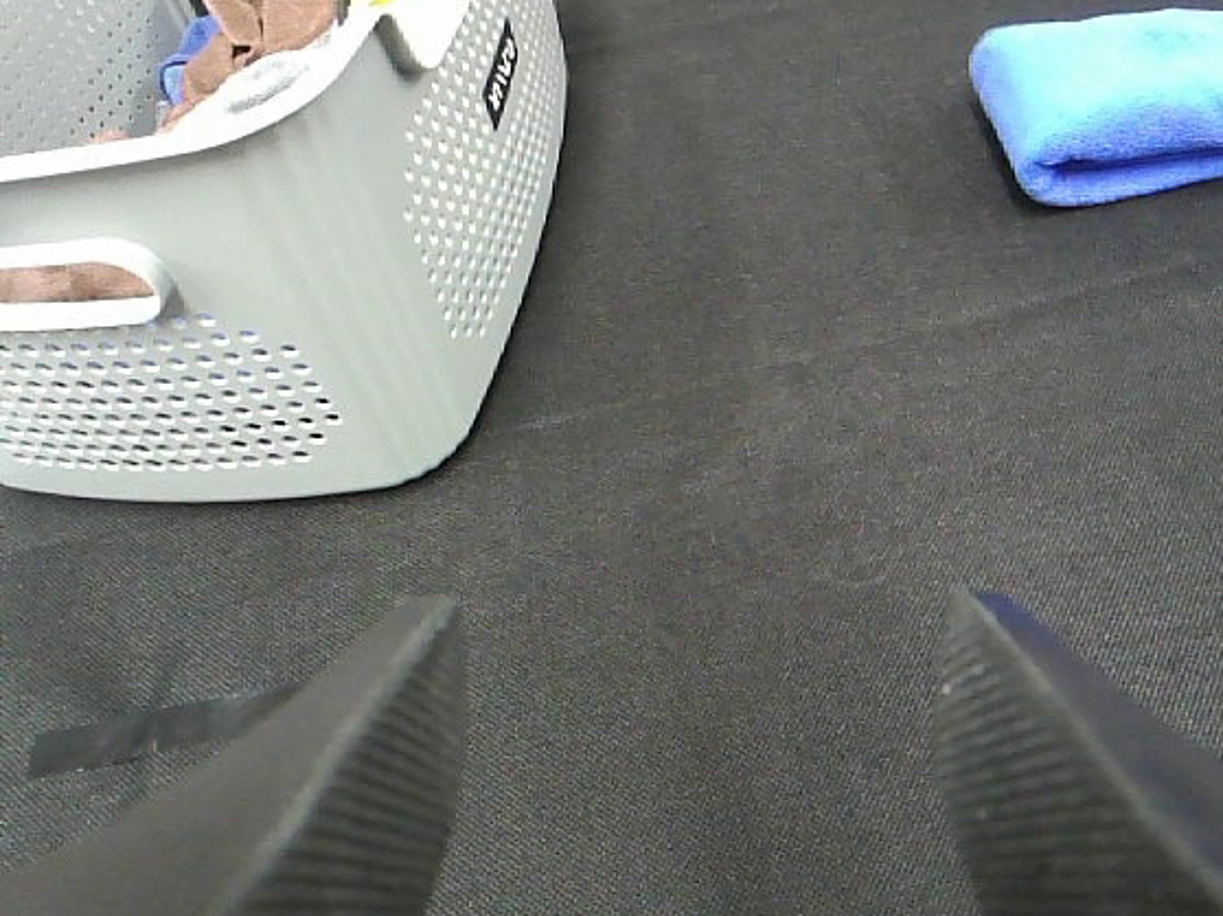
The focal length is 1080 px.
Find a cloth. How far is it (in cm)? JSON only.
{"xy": [1107, 108], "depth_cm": 48.7}
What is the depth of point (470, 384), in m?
0.455
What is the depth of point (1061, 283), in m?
0.493
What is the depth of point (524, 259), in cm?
51.1
